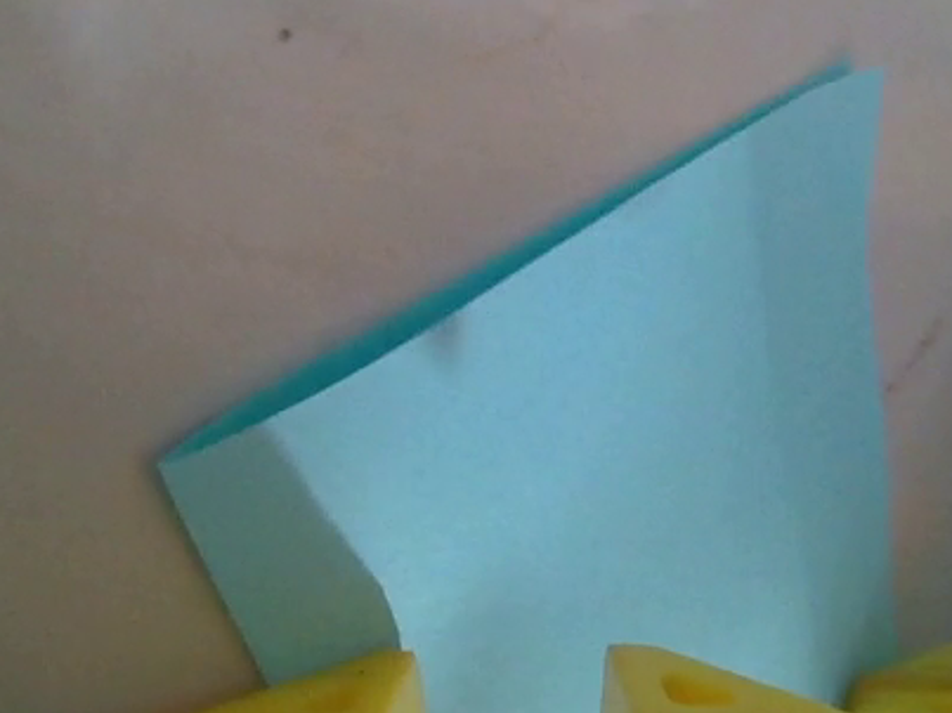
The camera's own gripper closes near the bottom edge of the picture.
**Question:** If I'm the end effector, what's the offset to the sky-blue paper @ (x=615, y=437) from my fingertips? Don't use digits.
**Answer:** Right one centimetre, then up two centimetres, then forward two centimetres.

